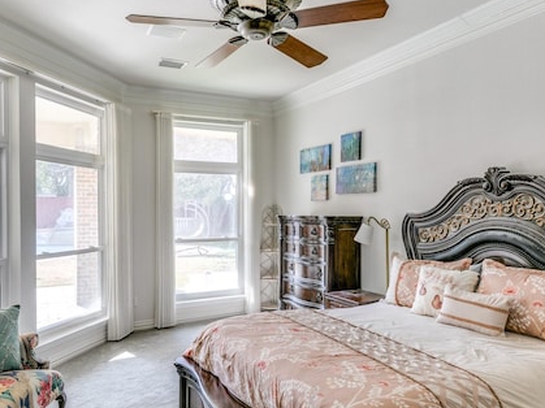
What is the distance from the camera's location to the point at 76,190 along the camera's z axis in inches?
166

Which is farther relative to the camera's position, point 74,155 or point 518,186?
point 74,155

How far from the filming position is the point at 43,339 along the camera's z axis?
12.1 ft

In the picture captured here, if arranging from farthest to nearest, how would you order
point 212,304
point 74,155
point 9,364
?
point 212,304, point 74,155, point 9,364

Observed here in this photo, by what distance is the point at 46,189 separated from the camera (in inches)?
151

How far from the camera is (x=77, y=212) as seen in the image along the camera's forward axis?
423 centimetres

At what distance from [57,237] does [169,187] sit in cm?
150

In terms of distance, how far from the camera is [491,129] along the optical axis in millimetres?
3199

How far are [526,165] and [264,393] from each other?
2.42 m

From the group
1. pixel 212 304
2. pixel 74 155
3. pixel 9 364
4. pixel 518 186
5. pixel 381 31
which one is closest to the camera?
pixel 9 364

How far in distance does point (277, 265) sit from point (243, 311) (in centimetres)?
82

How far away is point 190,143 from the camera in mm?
5380

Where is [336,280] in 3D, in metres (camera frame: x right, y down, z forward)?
(0.64, 0.78, 4.15)

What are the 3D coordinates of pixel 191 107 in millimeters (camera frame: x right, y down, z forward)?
(-1055, -1255, 5207)

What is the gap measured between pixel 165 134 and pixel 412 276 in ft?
11.0

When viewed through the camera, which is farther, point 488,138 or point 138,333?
point 138,333

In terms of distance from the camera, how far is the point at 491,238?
3034 millimetres

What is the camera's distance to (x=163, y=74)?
4472 millimetres

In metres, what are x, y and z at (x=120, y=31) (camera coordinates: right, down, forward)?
(-1.29, -1.46, 3.37)

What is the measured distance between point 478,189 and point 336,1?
68.6 inches

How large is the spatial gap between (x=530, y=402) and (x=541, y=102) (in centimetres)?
204

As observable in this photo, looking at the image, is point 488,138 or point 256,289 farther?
point 256,289

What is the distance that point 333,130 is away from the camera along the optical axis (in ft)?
15.5
